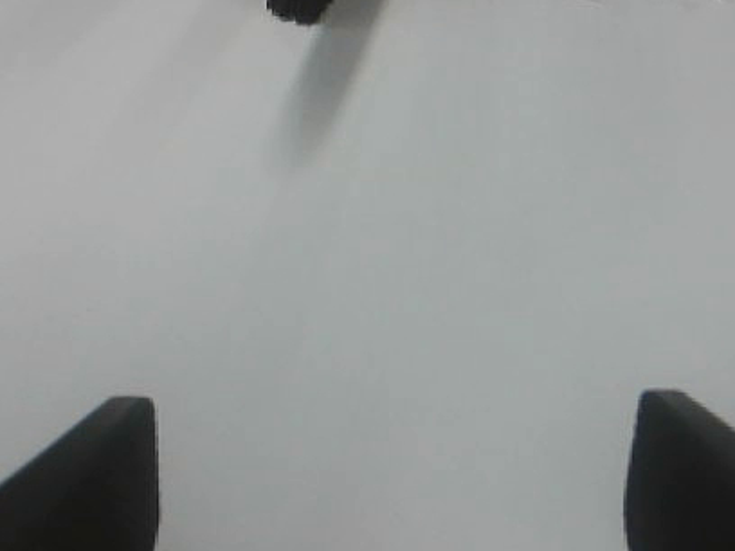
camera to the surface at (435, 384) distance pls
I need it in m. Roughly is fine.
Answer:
0.38 m
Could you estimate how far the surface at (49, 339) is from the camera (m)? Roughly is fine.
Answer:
0.40 m
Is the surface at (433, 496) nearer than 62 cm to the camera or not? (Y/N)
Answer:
Y
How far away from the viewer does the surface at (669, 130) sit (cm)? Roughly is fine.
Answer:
47 cm
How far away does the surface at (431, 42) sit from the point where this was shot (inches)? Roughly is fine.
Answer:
20 in
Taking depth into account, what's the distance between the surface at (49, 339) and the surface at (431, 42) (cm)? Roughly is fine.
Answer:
26 cm
